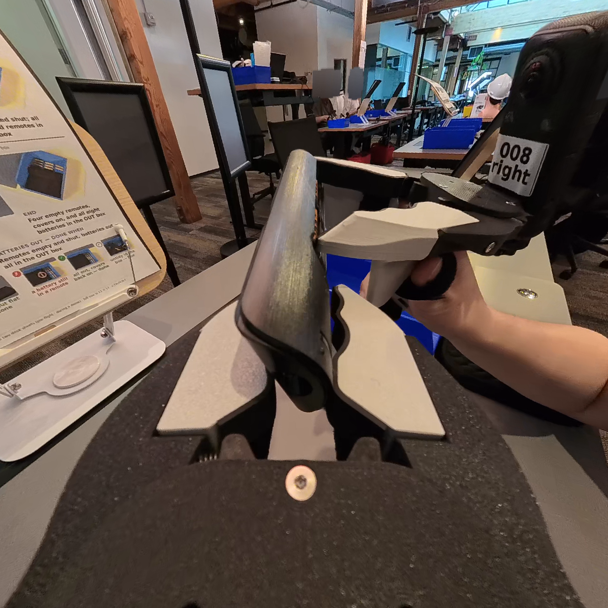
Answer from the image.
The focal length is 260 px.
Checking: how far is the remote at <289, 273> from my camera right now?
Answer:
7.6 cm
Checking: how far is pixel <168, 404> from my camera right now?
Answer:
6.7 cm
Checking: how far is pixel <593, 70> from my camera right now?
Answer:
11.8 cm
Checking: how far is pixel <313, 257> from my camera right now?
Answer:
9.5 cm
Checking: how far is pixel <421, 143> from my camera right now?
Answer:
187.3 cm
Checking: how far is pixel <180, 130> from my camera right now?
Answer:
433.6 cm
